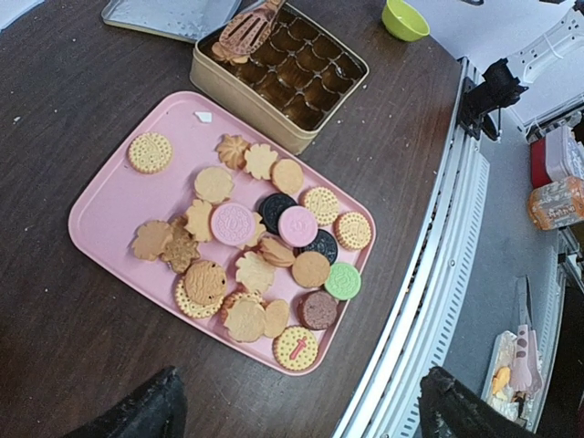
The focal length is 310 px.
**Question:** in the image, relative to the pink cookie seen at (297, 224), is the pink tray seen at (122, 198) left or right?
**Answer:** Left.

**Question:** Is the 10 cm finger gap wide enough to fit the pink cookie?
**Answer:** Yes.

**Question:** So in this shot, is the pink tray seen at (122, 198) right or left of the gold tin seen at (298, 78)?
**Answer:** Left.

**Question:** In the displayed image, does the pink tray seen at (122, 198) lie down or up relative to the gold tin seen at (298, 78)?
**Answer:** Down.

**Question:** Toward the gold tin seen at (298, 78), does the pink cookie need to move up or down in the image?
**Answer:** Up.

